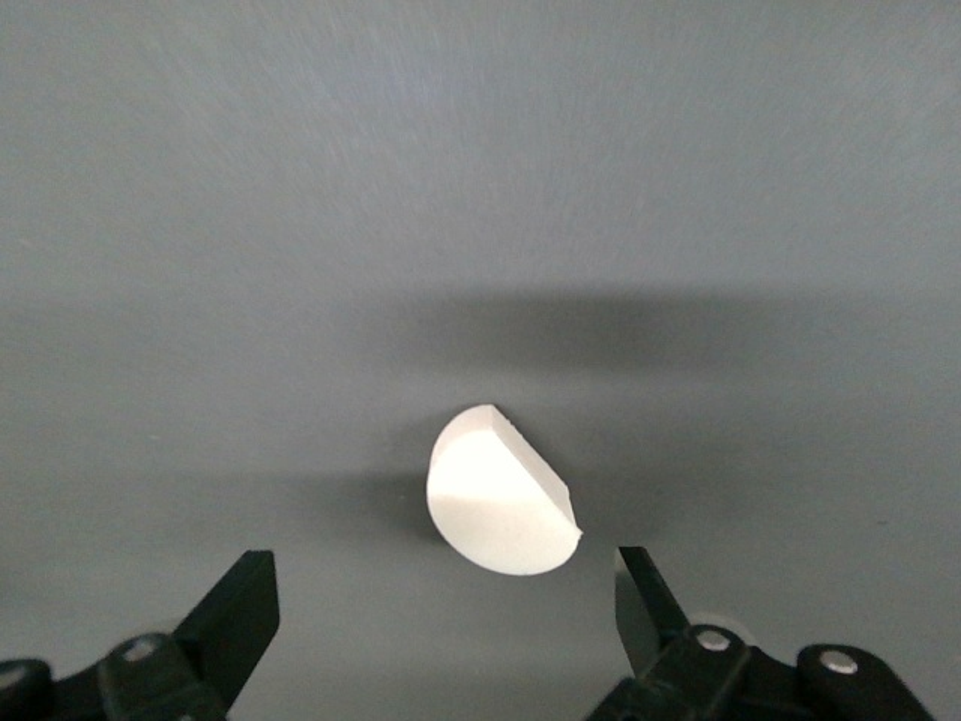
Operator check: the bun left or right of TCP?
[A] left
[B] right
B

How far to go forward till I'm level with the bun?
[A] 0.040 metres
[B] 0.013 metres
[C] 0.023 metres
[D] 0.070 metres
A

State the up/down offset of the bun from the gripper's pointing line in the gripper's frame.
0.015 metres up

